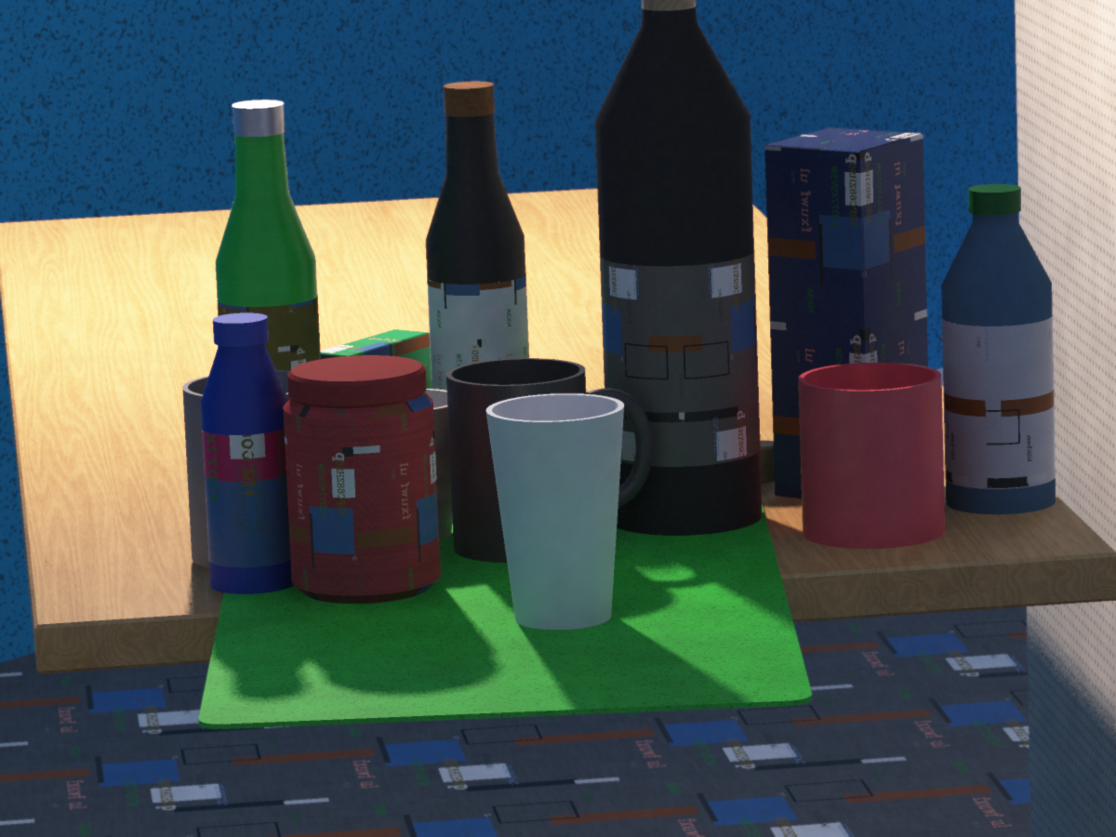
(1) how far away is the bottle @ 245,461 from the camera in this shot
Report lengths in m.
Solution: 2.70 m
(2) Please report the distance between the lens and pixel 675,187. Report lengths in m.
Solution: 2.78 m
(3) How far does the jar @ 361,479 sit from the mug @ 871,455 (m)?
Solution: 0.30 m
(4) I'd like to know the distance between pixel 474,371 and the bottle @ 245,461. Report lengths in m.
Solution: 0.17 m
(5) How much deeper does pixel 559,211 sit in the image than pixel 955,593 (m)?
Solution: 1.20 m
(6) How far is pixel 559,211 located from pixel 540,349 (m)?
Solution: 0.57 m
